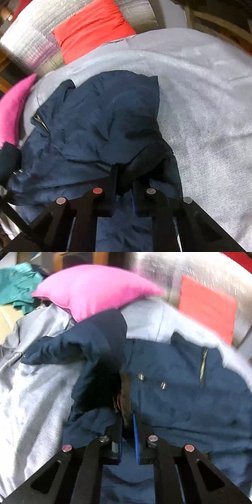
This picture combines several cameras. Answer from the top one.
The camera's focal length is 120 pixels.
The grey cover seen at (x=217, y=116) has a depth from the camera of 0.120 meters.
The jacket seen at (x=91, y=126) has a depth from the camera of 0.175 meters.
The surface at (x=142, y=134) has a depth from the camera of 0.126 meters.
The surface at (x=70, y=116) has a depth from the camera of 0.212 meters.
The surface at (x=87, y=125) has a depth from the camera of 0.179 meters.
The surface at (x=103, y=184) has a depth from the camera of 0.083 meters.
